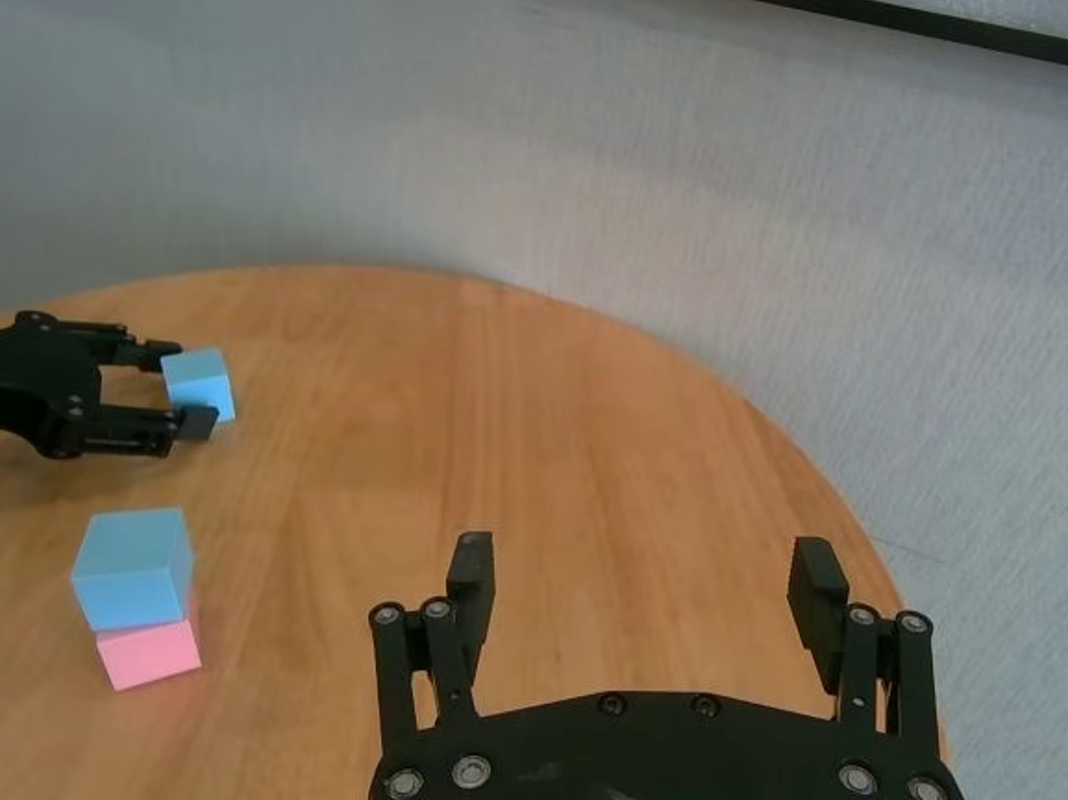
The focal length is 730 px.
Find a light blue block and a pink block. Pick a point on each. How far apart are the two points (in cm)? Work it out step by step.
Light blue block: at (134, 567), depth ≈ 25.5 cm
Pink block: at (137, 656), depth ≈ 27.1 cm
Gap across the image ≈ 3.9 cm
Depth gap = 27.1 − 25.5 = 1.6 cm
Straight-line distance = √(gap across the image² + depth gap²) = √(3.9² + 1.6²) = 4.2 cm
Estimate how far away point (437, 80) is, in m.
0.528
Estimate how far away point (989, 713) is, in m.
0.607
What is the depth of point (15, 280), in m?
0.852
